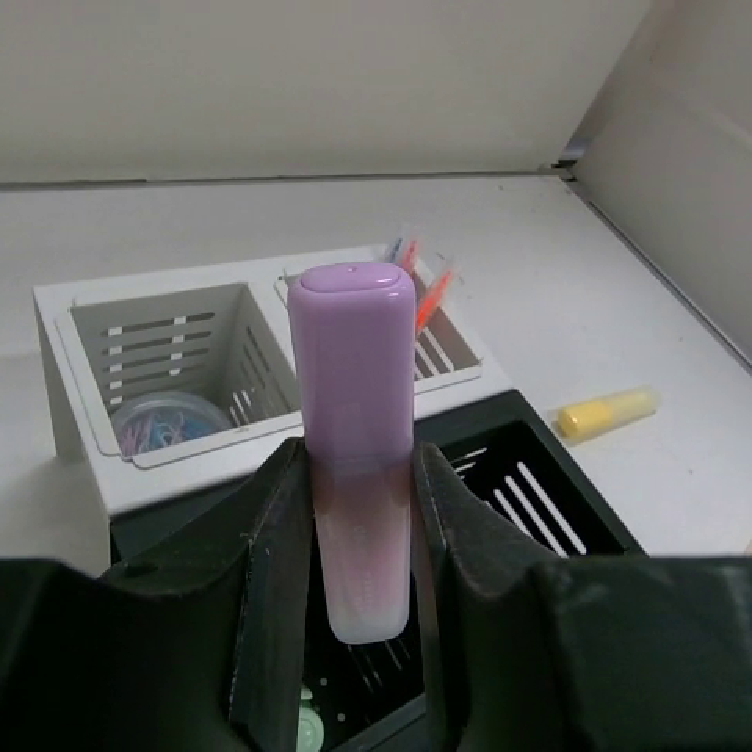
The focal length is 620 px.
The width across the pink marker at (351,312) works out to 0.8 inches.
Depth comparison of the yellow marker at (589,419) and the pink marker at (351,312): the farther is the yellow marker.
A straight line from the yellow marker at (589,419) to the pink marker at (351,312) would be 15.5 inches long.
